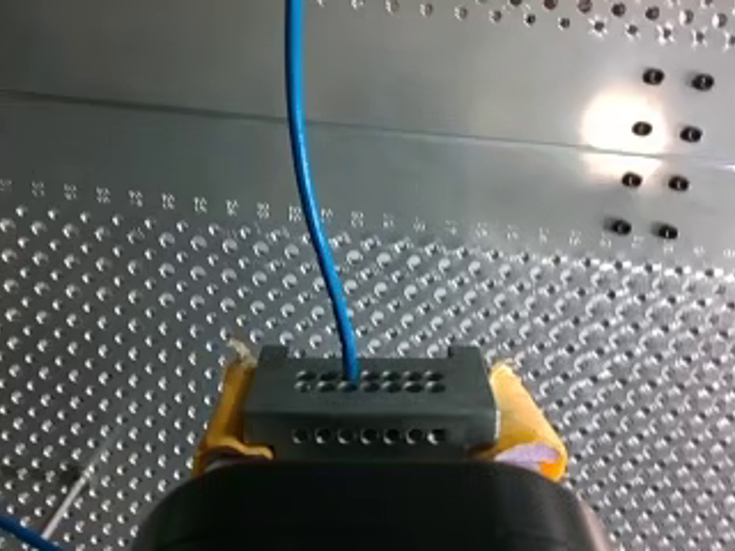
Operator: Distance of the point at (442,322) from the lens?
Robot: 46.1 cm.
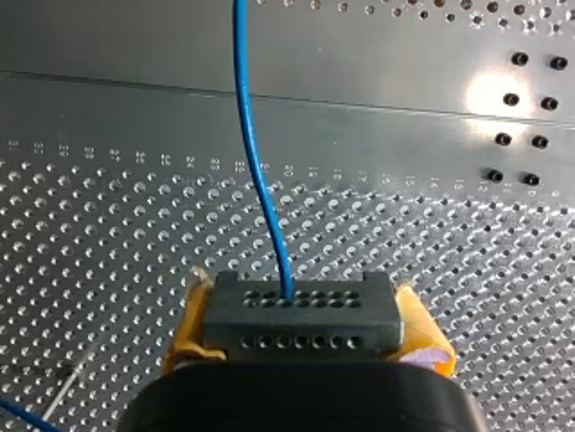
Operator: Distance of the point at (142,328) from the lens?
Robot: 48.0 cm.
